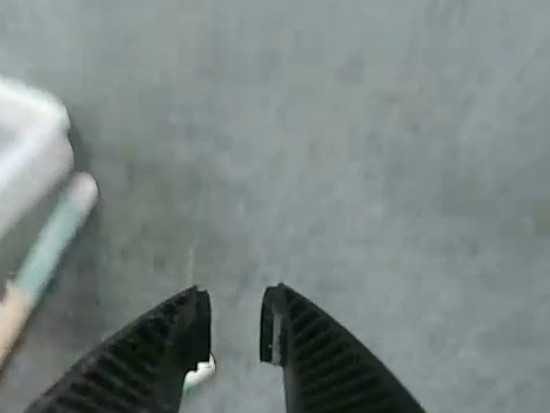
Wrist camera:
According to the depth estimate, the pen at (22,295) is 9.9 inches from the camera.
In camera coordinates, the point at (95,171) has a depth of 10.2 inches.
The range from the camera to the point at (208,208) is 10.3 inches.
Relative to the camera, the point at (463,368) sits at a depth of 10.7 inches.
